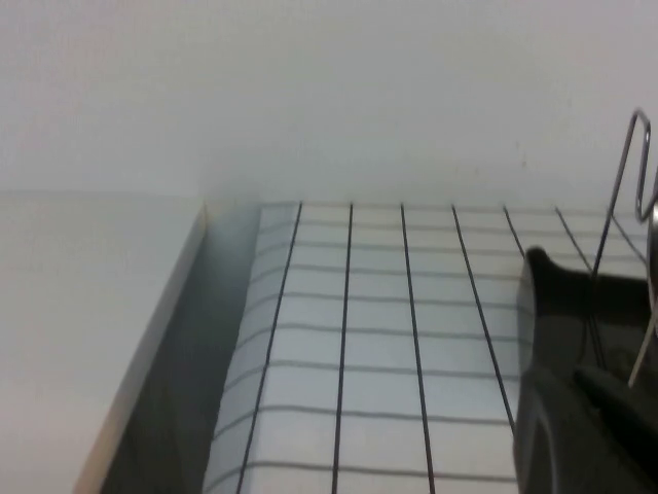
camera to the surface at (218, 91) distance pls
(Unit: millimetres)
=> About 579 mm from the camera.
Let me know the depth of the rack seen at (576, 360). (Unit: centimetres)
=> 43.5 cm from the camera.
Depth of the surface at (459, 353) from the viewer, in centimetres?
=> The depth is 42.6 cm.
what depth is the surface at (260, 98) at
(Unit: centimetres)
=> 58.1 cm, roughly.
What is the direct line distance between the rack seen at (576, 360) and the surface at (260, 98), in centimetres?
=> It's about 35.3 cm.
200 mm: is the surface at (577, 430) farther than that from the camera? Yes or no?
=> No.
